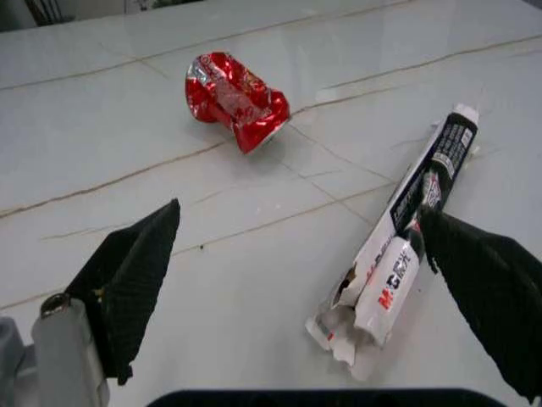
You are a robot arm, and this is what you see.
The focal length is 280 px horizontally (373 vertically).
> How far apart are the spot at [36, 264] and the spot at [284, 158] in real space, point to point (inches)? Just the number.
7.9
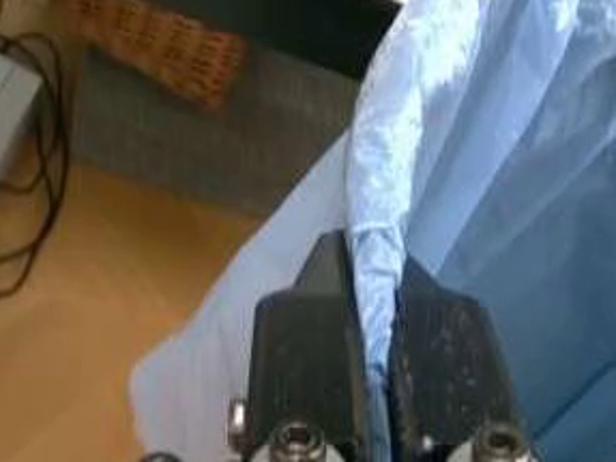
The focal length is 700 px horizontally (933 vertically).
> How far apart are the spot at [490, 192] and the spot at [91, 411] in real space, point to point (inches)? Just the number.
32.4
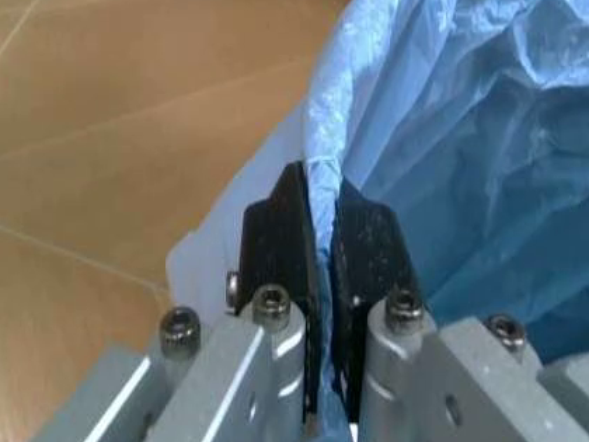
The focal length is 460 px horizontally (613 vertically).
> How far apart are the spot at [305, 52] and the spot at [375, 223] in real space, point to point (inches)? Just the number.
19.4
